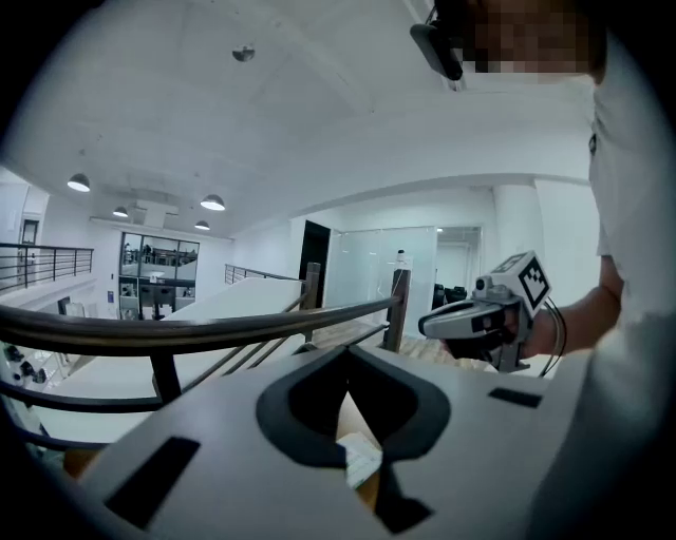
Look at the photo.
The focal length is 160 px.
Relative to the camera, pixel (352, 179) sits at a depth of 1.91 m.
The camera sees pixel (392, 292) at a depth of 1.52 m.
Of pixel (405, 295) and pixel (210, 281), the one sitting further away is pixel (210, 281).
